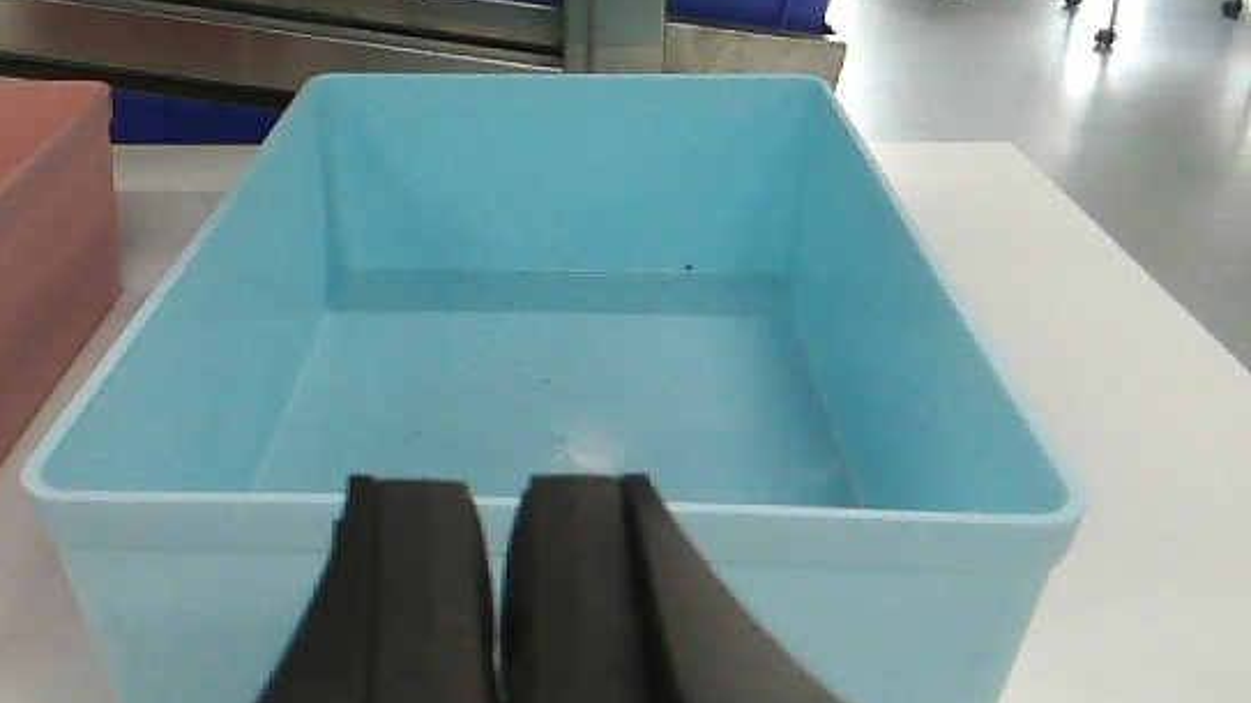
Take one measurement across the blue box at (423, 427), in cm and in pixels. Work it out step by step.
Actual span ≈ 23.9 cm
Endpoints: (53, 429), (1033, 426)
Apparent span = √((1033 − 53)² + (429 − 426)²) = 980 px
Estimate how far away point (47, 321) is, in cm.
46.1
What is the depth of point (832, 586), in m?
0.261
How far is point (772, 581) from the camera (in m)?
0.261
